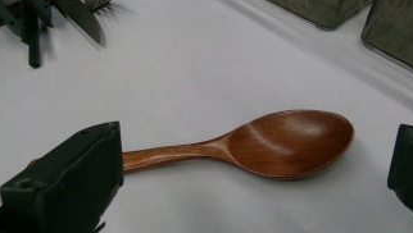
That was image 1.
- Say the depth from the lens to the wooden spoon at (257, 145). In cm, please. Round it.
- 15cm
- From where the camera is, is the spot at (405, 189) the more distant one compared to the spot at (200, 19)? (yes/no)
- no
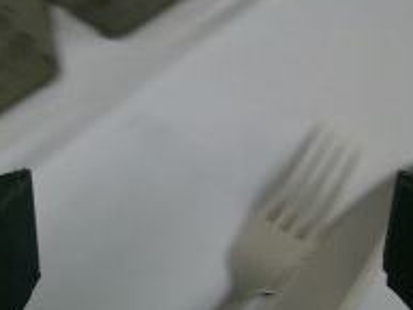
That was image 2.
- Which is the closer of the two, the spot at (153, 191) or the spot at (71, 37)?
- the spot at (153, 191)
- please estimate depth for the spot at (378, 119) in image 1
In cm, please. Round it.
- 16cm
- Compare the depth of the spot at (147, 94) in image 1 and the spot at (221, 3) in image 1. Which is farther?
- the spot at (221, 3) in image 1
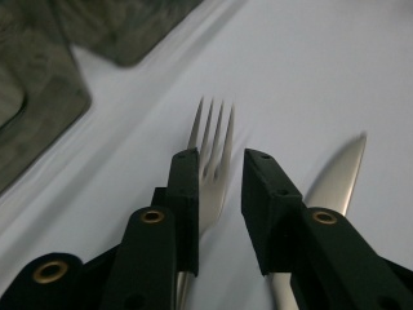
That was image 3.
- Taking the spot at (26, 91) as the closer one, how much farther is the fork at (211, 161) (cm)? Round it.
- 3cm
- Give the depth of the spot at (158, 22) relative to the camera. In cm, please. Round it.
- 18cm
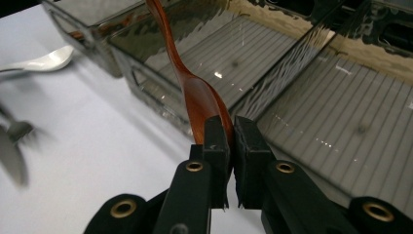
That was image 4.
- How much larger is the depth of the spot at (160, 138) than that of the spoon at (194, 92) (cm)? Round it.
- 9cm
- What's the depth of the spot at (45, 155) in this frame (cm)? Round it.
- 22cm
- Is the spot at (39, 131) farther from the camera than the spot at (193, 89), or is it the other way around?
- the spot at (39, 131)
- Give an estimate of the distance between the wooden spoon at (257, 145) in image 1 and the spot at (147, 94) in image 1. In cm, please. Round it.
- 9cm
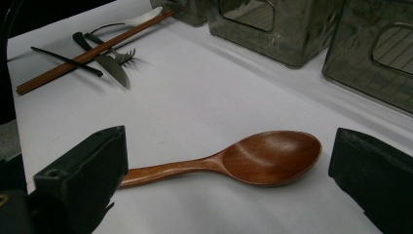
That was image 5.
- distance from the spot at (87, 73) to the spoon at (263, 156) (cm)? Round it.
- 26cm
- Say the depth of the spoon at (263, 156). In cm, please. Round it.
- 15cm
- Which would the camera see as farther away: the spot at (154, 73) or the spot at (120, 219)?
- the spot at (154, 73)
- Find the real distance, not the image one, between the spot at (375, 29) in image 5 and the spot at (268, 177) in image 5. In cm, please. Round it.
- 13cm
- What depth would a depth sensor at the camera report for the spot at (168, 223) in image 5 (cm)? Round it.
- 14cm
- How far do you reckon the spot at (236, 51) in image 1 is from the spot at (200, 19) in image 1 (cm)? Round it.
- 6cm
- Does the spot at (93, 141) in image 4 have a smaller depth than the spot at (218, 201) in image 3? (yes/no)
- no
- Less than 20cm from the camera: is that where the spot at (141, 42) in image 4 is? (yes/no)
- no
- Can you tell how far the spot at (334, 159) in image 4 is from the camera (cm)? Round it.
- 21cm
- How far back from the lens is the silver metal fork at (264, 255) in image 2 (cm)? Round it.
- 16cm
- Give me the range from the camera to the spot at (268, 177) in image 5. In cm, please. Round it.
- 14cm
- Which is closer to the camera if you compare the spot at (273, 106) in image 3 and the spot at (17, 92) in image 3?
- the spot at (17, 92) in image 3
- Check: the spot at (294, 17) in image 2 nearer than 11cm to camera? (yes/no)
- no
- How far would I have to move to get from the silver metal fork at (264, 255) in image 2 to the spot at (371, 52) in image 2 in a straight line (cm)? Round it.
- 13cm
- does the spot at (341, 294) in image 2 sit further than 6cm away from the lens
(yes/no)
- yes
